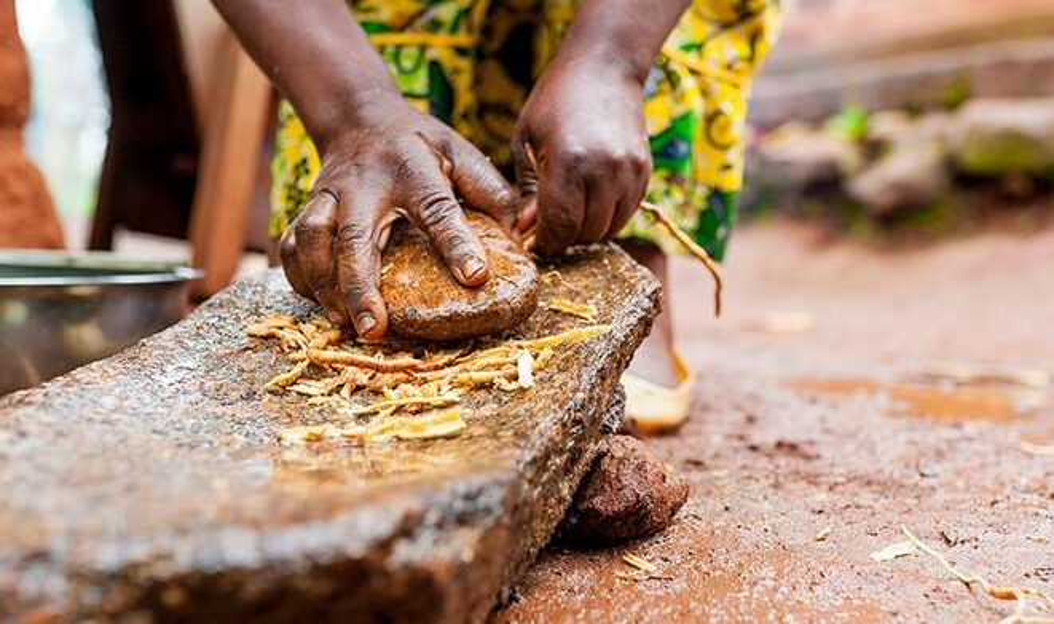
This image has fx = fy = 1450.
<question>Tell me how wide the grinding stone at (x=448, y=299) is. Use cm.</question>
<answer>8.5 cm</answer>
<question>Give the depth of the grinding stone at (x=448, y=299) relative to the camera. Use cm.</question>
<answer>78.4 cm</answer>
